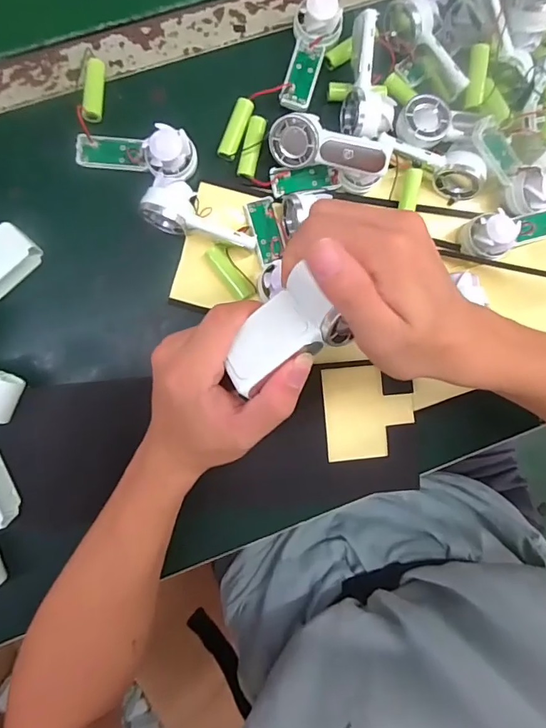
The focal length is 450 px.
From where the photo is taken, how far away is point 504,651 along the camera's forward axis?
0.909 ft

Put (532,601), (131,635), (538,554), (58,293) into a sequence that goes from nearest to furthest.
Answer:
(532,601), (131,635), (58,293), (538,554)

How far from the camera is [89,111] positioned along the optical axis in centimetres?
33.4

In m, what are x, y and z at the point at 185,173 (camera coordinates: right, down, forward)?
(-0.070, -0.155, 0.346)

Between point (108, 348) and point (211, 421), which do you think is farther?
point (108, 348)

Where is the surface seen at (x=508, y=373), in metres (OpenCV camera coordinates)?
(0.137, 0.004, 0.261)

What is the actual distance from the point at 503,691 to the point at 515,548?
0.24m

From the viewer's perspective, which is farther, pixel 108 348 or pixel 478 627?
pixel 108 348

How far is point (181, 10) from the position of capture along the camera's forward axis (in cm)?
35.5

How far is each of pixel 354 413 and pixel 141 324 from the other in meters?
0.19

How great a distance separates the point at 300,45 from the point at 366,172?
0.13m

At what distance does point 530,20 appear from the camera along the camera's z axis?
1.045ft

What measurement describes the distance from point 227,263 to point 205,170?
8.1cm

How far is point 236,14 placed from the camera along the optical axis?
0.35 m

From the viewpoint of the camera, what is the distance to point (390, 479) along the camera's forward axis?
38.8 centimetres

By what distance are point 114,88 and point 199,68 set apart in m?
0.07

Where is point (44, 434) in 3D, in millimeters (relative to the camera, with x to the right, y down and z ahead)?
(-197, 58, 397)

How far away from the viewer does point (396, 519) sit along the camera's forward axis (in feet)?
1.55

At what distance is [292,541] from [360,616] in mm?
136

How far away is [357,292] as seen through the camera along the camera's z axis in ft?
0.68

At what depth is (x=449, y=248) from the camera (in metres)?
0.38

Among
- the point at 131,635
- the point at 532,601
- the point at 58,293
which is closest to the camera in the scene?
the point at 532,601
